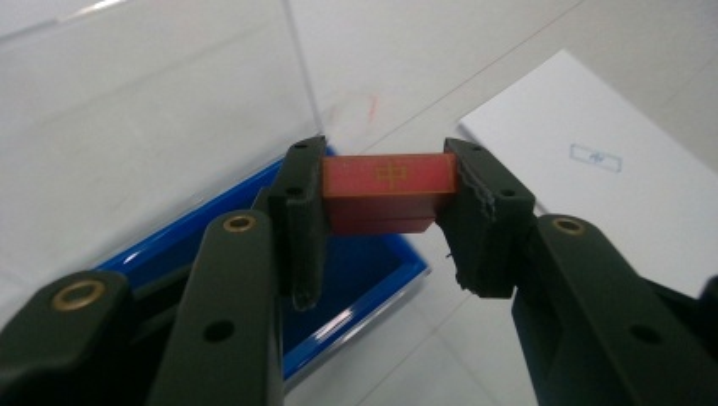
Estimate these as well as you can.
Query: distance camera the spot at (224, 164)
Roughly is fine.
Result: 19 cm.
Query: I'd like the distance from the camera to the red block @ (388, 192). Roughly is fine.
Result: 8 cm.
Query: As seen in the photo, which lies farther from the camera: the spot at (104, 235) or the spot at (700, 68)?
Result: The spot at (700, 68).
